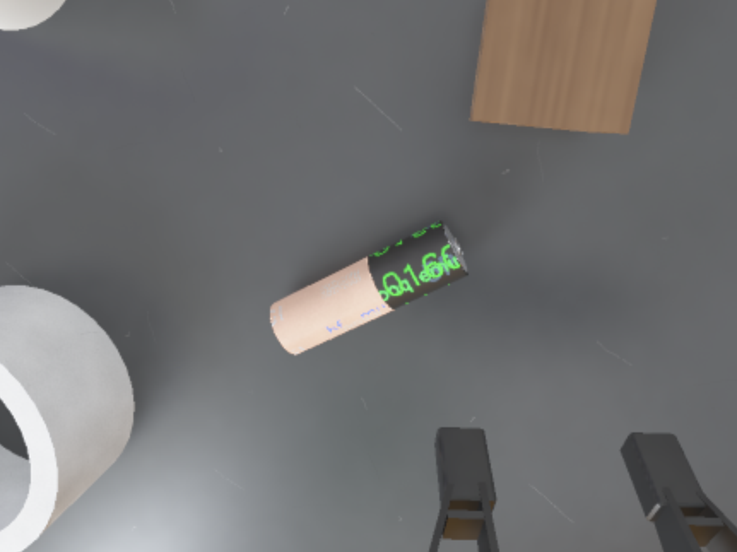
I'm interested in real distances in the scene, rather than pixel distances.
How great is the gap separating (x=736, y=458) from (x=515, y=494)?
3.13 inches

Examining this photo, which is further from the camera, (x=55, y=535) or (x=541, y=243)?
(x=55, y=535)

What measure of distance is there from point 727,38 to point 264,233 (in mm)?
166

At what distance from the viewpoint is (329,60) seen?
190 mm

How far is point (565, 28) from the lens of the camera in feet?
0.46

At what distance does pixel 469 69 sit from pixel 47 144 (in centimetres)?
16.5

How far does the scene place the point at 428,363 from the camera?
21.3 centimetres

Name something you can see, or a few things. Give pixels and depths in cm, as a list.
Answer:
- battery (368, 289): 18.7 cm
- cube (565, 43): 14.1 cm

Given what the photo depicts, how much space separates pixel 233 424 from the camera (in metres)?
0.23

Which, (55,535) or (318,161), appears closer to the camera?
(318,161)

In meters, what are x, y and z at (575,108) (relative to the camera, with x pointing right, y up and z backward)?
(0.054, 0.044, -0.145)

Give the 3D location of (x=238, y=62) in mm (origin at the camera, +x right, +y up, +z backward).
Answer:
(-47, 77, -195)

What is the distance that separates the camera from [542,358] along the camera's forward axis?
20.6 centimetres

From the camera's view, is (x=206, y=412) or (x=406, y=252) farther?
(x=206, y=412)

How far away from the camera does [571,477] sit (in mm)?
217

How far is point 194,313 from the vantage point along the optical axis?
0.22 meters

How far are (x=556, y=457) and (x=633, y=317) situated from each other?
0.06m

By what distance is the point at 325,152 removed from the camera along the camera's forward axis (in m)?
0.20
